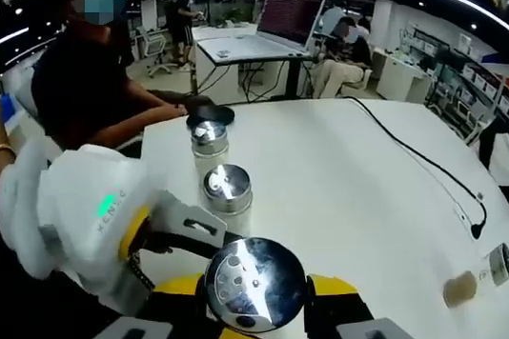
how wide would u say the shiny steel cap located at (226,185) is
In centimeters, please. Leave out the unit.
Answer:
4
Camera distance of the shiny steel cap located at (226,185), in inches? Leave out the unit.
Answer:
7
